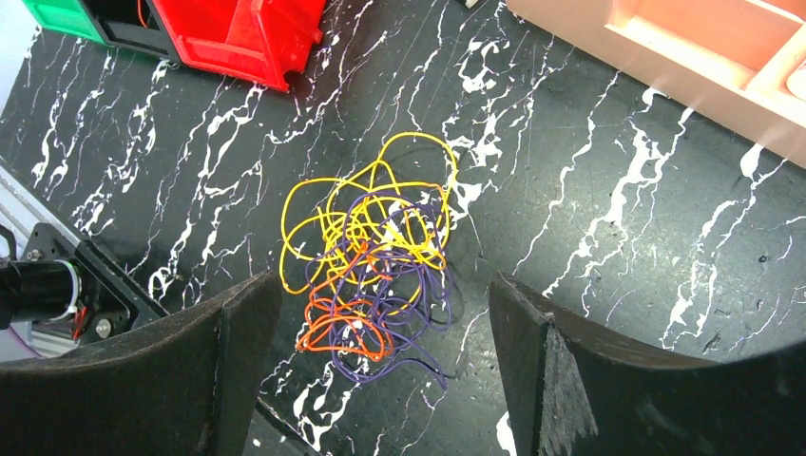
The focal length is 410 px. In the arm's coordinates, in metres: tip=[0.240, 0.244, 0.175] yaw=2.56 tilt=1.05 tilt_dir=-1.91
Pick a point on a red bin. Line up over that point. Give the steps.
Red bin: pixel (222, 45)
Where the gripper would land: (477, 282)
Gap right in the image ~ -0.197 m
Gap up in the image ~ 0.202 m
Image right, in the arm's axes = (cos(yaw), sin(yaw)) = (cos(2.56), sin(2.56)) = (-0.836, 0.549)
Image up, in the arm's axes = (-sin(yaw), cos(yaw)) = (-0.549, -0.836)
Move = gap right * image right + gap up * image up = -0.197 * (-0.836, 0.549) + 0.202 * (-0.549, -0.836) = (0.054, -0.277) m
New position = tip + move = (0.240, 0.244) + (0.054, -0.277) = (0.294, -0.033) m
Length of the move = sqrt(0.054**2 + (-0.277)**2) = 0.282 m
Lined up to begin with (within 0.02 m)? 0.282 >= 0.02, so no
